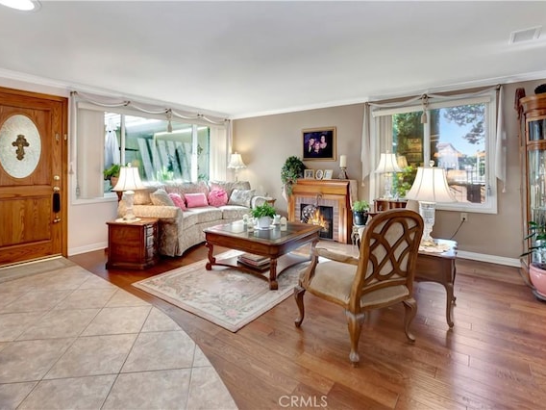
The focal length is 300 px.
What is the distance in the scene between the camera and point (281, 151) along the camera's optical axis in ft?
19.9

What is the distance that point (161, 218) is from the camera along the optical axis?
4034 mm

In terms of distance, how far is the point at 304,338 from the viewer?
217cm

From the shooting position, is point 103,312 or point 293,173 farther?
point 293,173

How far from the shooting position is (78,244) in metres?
4.32

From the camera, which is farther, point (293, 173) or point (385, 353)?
point (293, 173)

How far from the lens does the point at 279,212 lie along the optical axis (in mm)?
6209

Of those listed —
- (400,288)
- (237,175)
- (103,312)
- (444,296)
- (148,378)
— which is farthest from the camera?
(237,175)

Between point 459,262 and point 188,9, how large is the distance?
4.30 metres

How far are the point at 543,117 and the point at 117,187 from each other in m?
4.82

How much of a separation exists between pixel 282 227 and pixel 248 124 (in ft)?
11.9

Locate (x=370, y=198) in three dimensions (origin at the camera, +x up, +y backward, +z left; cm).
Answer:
(10, -502, -162)

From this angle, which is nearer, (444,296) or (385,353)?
(385,353)

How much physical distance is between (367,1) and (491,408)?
8.57ft

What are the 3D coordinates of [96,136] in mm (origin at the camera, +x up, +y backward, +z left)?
(1054, -4495, 2710)

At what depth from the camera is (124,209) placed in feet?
13.6

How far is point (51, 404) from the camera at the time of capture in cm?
151

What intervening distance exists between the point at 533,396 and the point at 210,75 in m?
4.09

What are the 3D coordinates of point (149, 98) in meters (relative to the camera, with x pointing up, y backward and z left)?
(1.82, -5.03, 2.12)

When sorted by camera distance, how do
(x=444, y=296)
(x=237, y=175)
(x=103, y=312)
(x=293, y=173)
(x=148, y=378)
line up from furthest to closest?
(x=237, y=175), (x=293, y=173), (x=444, y=296), (x=103, y=312), (x=148, y=378)

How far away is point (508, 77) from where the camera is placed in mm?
3888

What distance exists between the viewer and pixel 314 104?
5.49 metres

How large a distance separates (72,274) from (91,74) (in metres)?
2.49
